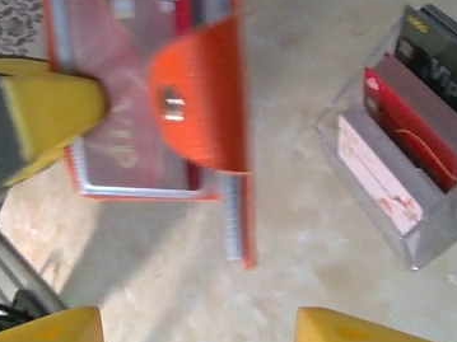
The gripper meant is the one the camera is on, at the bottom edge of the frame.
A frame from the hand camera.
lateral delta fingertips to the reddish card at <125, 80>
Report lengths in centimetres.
2.9 cm left
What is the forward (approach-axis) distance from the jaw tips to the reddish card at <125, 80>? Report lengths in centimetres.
12.5 cm
